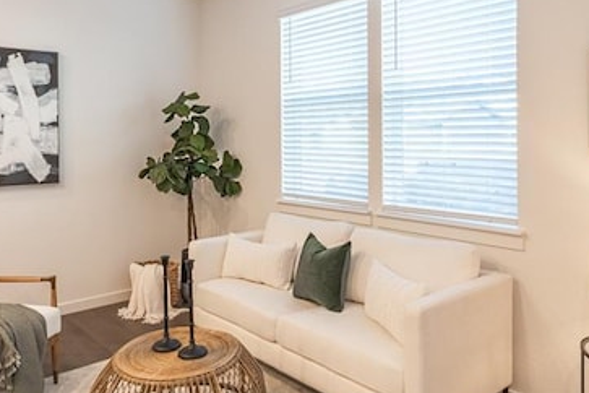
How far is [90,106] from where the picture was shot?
450 centimetres

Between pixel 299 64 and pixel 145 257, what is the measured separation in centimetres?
240

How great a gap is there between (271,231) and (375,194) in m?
0.90

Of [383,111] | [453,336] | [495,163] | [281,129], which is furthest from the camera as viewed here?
[281,129]

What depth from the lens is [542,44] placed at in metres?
2.75

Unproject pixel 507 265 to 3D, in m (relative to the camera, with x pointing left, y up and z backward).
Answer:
(-1.20, -0.38, -3.00)

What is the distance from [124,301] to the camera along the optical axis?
4.84 metres

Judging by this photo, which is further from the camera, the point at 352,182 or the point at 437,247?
the point at 352,182

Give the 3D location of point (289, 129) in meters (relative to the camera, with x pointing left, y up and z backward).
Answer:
(0.05, 0.59, -4.37)

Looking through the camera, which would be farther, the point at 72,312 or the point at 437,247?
the point at 72,312

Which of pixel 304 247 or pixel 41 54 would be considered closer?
pixel 304 247

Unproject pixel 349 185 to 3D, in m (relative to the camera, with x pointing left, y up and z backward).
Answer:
(-0.41, 0.09, -3.89)

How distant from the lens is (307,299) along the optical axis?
10.8 feet

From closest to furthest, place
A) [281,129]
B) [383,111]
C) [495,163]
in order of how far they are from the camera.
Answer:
[495,163]
[383,111]
[281,129]

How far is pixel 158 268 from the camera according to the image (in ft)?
14.6

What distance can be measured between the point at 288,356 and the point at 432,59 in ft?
6.64

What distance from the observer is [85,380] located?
3.30 meters

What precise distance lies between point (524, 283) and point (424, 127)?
43.2 inches

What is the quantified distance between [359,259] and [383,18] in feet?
5.40

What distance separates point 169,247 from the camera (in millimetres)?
5191

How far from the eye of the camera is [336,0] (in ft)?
12.4

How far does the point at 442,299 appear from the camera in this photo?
246cm

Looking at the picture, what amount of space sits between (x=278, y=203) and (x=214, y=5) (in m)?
2.16
